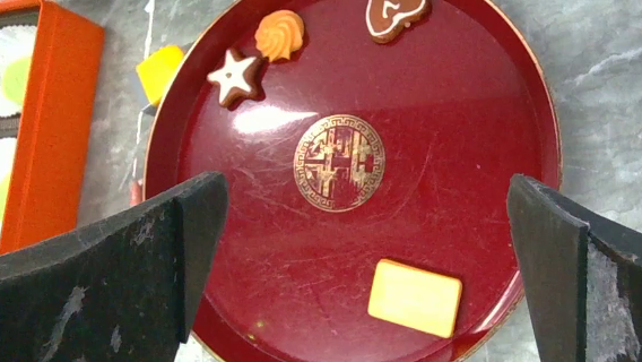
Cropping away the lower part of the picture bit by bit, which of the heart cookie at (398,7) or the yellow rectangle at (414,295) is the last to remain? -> the heart cookie
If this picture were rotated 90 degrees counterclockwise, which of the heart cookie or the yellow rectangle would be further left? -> the heart cookie
